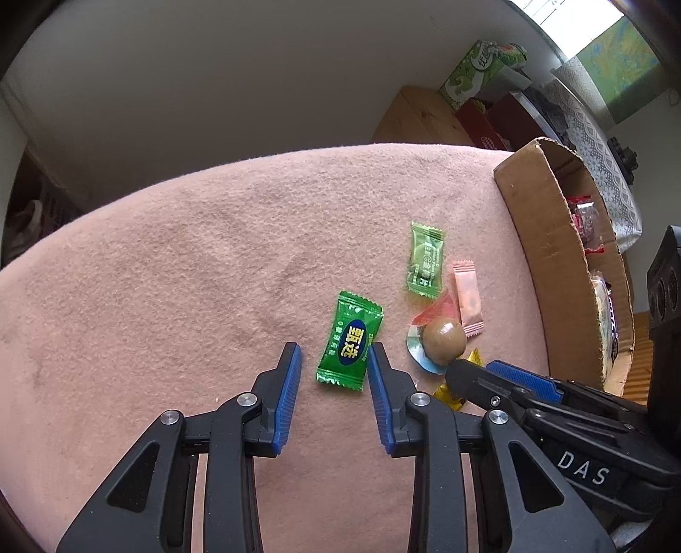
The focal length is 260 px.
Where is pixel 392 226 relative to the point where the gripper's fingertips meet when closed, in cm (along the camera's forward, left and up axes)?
(2.3, -3.4, 6.9)

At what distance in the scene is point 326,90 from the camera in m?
0.541

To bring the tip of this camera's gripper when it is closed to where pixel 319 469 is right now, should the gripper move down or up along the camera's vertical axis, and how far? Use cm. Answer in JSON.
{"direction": "down", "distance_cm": 6.4}

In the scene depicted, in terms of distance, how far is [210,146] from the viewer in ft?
1.908

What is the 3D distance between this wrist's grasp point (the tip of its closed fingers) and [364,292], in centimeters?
3.5

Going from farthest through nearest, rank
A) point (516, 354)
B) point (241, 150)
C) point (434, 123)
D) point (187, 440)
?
point (241, 150), point (434, 123), point (516, 354), point (187, 440)

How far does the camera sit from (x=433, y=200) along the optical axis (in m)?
0.166

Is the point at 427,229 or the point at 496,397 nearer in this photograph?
the point at 496,397

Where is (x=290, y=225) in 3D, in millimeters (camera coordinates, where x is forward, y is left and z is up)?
(136, 24, 30)

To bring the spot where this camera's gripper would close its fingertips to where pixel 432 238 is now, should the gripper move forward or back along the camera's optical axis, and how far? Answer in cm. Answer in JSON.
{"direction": "forward", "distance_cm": 2.6}

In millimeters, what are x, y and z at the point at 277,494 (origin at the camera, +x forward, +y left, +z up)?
(104, 31, -113)

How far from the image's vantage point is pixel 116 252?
10.6 cm

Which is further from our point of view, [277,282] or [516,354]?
[516,354]

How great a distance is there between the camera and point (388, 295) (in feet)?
0.469

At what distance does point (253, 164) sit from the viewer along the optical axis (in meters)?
0.139

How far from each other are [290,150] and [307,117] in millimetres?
146

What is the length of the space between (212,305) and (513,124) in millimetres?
779

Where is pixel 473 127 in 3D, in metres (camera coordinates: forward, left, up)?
(0.567, -0.388, 0.438)

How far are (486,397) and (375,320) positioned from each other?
0.068 metres

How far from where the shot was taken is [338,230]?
5.61 inches

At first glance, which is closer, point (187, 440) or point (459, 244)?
point (187, 440)

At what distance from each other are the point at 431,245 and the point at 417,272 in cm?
2.2

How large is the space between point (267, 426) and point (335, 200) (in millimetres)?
121

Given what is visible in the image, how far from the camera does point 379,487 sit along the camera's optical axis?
118 millimetres

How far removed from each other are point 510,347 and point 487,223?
0.098 meters

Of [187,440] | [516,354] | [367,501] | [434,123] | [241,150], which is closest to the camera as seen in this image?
[187,440]

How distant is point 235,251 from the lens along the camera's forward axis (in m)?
0.126
